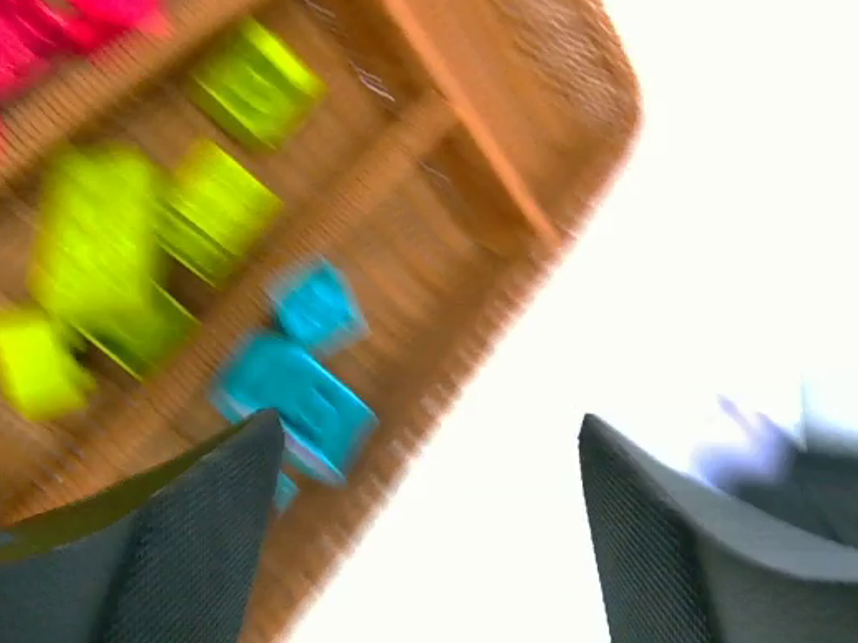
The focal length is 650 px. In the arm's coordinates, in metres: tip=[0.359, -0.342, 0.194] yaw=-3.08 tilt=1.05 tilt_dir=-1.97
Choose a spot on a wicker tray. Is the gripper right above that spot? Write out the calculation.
Wicker tray: pixel (467, 37)
Spot straight below the gripper: (218, 388)
Gap right in the image: about 0.143 m
Gap up in the image: about 0.196 m
Image right, in the arm's axes = (cos(yaw), sin(yaw)) = (cos(-3.08), sin(-3.08)) = (-0.998, -0.062)
Image up, in the arm's axes = (-sin(yaw), cos(yaw)) = (0.062, -0.998)
Move = gap right * image right + gap up * image up = 0.143 * (-0.998, -0.062) + 0.196 * (0.062, -0.998) = (-0.131, -0.204) m
Target = tip + move = (0.359, -0.342) + (-0.131, -0.204) = (0.228, -0.546) m
Length of the move = sqrt((-0.131)^2 + (-0.204)^2) = 0.242 m
Lined up (within 0.02 m)? 0.242 >= 0.02, so no
